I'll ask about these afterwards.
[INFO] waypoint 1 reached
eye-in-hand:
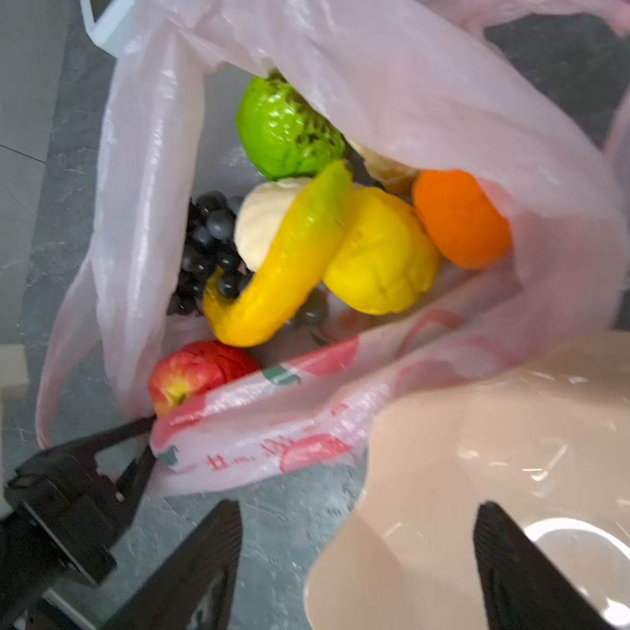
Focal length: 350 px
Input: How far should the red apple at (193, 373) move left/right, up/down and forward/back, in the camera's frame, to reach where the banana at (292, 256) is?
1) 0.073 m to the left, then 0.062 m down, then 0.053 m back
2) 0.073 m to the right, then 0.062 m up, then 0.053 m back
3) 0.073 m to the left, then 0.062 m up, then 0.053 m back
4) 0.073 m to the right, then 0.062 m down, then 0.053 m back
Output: 2
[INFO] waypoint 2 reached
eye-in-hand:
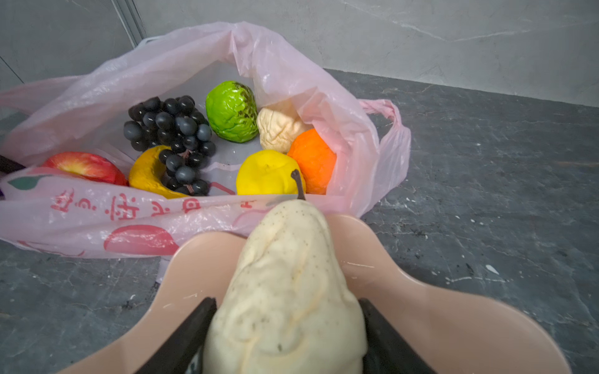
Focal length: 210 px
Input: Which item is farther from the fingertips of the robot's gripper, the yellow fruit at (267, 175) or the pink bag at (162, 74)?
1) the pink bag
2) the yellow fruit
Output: 1
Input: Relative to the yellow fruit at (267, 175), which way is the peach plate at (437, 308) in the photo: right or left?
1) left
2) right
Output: 2
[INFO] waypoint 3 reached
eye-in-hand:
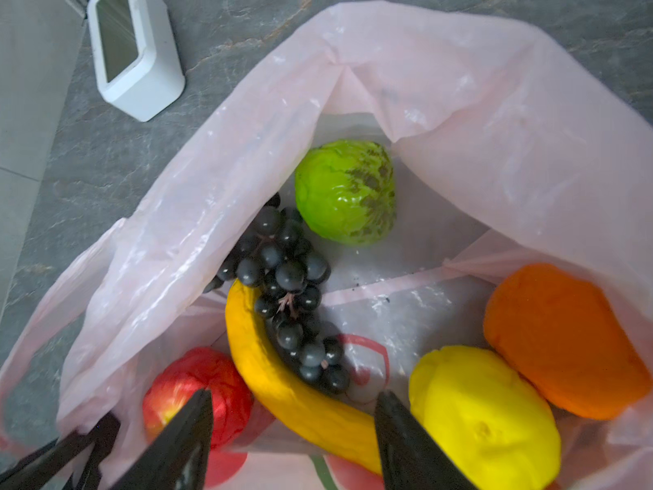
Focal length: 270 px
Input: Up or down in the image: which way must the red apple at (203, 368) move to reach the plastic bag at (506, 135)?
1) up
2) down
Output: 1
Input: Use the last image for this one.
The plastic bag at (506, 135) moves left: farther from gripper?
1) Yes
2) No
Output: 2
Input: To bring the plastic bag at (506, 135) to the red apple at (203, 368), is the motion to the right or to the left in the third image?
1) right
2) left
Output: 2
